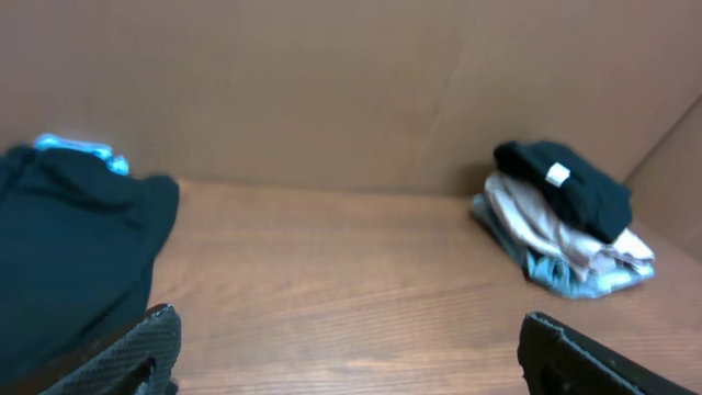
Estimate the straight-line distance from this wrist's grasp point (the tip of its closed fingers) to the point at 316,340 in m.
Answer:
0.360

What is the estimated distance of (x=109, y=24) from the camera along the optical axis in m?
0.472

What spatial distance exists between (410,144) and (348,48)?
0.232m

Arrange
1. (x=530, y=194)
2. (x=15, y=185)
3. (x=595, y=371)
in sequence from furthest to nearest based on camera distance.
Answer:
(x=530, y=194), (x=15, y=185), (x=595, y=371)

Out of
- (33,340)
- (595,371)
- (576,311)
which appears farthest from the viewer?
(576,311)

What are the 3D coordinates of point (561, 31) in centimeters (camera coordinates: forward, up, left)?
(62.3, 29.6, -37.0)

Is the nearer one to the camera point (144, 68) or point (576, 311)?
point (144, 68)

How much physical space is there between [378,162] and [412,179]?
98 millimetres

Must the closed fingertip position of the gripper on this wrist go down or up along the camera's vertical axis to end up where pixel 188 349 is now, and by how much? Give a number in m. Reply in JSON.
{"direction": "down", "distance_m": 0.128}

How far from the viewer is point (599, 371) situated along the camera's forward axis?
66 millimetres

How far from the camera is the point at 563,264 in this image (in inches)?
23.61

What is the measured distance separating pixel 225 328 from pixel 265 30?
410mm

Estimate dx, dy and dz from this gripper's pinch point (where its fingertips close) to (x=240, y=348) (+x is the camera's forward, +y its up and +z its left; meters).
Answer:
(0.299, -0.133, 0.123)

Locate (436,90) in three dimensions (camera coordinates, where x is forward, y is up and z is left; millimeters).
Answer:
(642, 195, -152)

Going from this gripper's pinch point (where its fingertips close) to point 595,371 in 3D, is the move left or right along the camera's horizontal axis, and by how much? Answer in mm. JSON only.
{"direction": "right", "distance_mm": 47}

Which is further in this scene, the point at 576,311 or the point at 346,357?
the point at 576,311

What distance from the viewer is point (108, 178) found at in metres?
0.523

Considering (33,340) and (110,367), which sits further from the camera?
(33,340)

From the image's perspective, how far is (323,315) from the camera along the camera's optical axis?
0.459 metres

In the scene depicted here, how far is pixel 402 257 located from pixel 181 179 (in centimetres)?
40.9

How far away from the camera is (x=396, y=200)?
0.746 meters

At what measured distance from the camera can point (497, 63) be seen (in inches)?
25.02

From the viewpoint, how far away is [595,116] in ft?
2.554

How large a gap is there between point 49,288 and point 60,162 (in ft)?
0.684

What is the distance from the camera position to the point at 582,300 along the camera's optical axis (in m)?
0.613

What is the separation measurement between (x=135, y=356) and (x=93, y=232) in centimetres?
48.9

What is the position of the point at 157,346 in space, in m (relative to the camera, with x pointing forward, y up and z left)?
(0.084, -0.035, 0.046)
